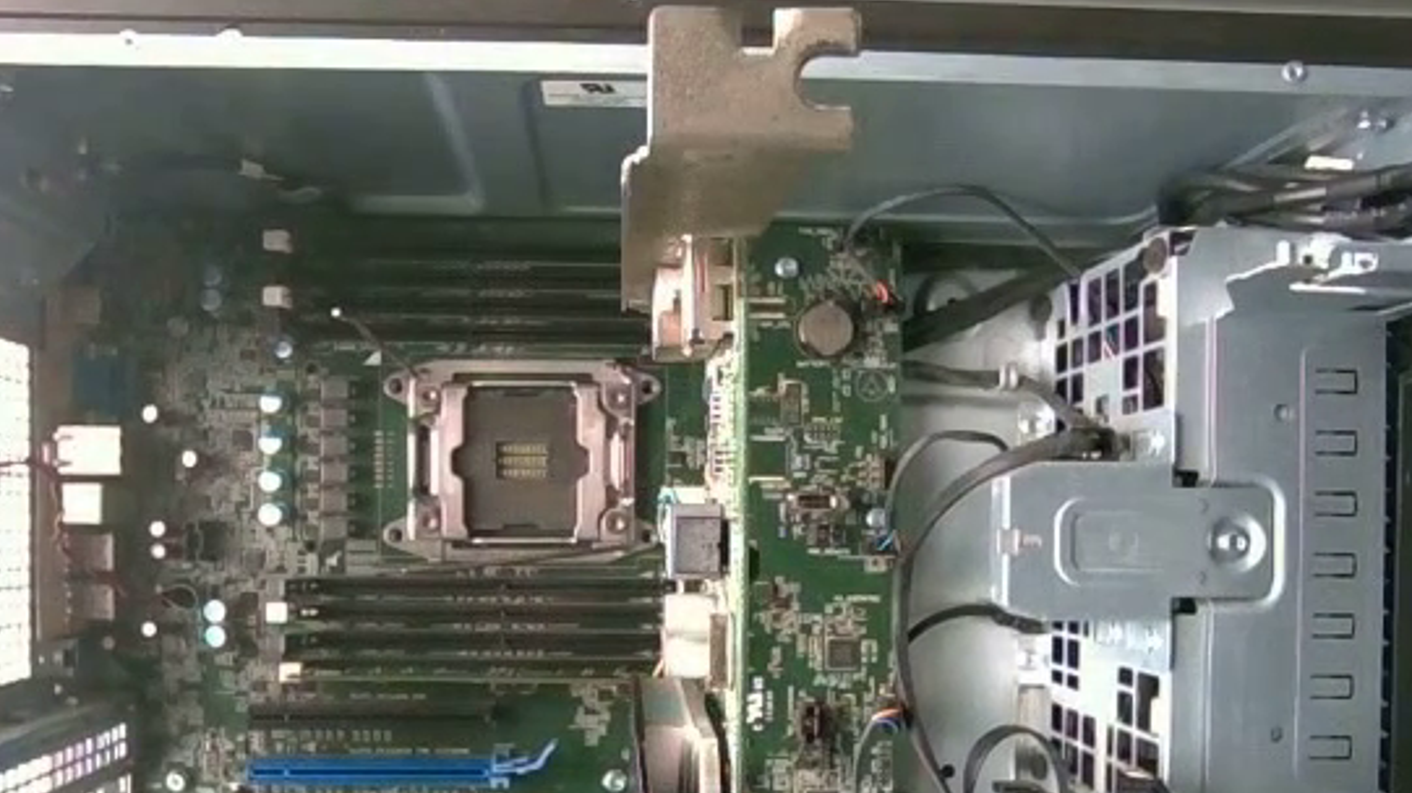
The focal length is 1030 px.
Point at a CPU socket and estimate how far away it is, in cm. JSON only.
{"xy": [523, 444], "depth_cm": 38.4}
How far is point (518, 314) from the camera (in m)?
0.39
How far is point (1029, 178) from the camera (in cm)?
33.7
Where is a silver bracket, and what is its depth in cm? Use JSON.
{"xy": [1092, 541], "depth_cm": 31.2}
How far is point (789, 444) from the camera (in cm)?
39.0
